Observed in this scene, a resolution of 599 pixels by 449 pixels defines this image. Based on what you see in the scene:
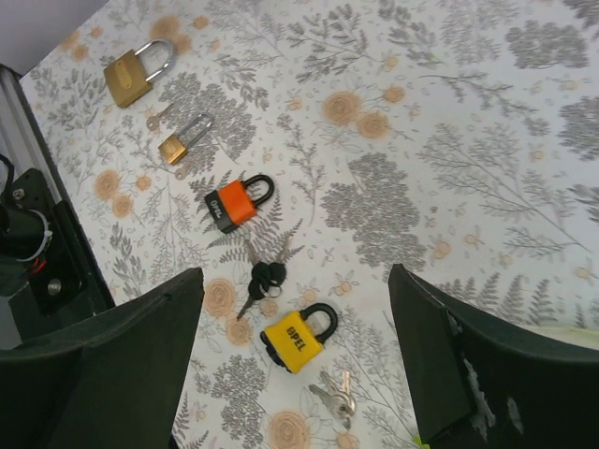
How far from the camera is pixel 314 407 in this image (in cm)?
33.5

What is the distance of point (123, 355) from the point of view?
8.3cm

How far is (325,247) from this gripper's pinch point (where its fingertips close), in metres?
0.215

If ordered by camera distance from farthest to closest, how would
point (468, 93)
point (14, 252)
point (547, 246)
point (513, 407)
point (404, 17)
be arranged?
1. point (14, 252)
2. point (404, 17)
3. point (468, 93)
4. point (547, 246)
5. point (513, 407)

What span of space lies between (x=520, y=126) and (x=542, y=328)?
7.16 inches

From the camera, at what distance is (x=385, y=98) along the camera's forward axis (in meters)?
0.377

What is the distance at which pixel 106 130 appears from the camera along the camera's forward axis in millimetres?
478

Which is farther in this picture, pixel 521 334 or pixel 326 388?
pixel 326 388

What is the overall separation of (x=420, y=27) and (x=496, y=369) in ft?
1.322

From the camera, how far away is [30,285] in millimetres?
454

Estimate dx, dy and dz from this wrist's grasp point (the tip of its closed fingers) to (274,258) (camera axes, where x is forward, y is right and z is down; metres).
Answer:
(0.226, -0.024, 0.011)

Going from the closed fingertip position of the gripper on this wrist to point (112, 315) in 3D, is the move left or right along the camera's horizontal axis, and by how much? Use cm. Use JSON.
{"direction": "left", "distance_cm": 4.7}

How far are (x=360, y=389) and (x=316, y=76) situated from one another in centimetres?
32.4

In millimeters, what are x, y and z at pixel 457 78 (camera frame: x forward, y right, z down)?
(360, 155, -149)

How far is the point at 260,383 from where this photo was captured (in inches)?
13.92

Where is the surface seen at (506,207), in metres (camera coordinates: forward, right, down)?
(0.324, 0.184, -0.019)

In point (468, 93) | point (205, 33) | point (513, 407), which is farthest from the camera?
point (205, 33)

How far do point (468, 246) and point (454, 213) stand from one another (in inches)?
1.26

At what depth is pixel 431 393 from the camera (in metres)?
0.102

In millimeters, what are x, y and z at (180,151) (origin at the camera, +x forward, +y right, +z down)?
(424, -138, -90)

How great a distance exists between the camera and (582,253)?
0.986 feet

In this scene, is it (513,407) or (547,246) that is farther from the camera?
(547,246)

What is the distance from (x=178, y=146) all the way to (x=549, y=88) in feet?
1.259

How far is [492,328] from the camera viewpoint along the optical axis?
0.085 m

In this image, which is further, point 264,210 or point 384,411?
point 264,210

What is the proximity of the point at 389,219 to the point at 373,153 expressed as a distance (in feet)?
0.228

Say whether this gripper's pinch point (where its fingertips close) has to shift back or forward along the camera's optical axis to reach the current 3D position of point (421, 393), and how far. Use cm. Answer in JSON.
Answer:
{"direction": "back", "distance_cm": 3.8}
